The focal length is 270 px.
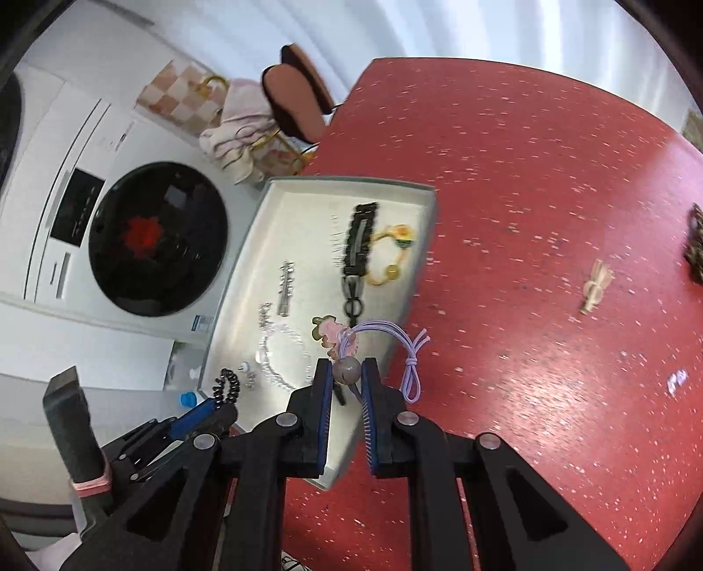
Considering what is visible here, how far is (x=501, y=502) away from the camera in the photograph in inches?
1.61

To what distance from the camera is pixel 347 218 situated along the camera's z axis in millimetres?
281

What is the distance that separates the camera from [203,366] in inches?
11.81

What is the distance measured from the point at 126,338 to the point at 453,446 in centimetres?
96.9

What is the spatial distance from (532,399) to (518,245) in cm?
13.3

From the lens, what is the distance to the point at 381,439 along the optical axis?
7.1cm

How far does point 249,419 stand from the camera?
28.7 cm

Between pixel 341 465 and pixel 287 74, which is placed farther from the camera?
pixel 287 74

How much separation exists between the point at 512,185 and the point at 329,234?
0.201m

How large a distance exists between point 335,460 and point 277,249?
0.806 ft

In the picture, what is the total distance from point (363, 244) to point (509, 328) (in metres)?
0.153

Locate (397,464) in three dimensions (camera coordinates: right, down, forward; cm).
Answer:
(1.4, 4.4, 6.3)

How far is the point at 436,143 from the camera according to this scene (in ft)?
0.840

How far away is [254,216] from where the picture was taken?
311 millimetres

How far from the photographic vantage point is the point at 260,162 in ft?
2.868

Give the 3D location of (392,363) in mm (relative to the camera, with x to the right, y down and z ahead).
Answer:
(42, 56, 233)

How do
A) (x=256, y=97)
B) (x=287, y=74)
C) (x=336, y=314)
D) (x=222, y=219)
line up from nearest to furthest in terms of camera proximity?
(x=336, y=314), (x=287, y=74), (x=256, y=97), (x=222, y=219)

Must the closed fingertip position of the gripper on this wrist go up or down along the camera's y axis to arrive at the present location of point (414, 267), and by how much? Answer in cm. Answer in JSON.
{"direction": "up", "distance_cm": 6.6}

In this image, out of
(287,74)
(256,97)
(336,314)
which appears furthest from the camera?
(256,97)

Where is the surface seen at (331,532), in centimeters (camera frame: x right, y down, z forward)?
(-1.5, 25.8, 21.7)

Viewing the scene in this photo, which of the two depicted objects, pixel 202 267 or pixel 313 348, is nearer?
pixel 313 348

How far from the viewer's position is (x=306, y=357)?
26.9 cm

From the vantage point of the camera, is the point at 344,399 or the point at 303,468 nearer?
the point at 303,468

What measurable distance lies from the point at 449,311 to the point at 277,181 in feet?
0.816

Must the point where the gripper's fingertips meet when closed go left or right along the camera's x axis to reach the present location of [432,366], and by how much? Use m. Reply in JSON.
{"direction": "right", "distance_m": 0.073}

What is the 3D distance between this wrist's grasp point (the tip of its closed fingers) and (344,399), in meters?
0.122

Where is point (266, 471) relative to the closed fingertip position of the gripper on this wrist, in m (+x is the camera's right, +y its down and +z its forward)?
(-0.020, 0.005, -0.075)
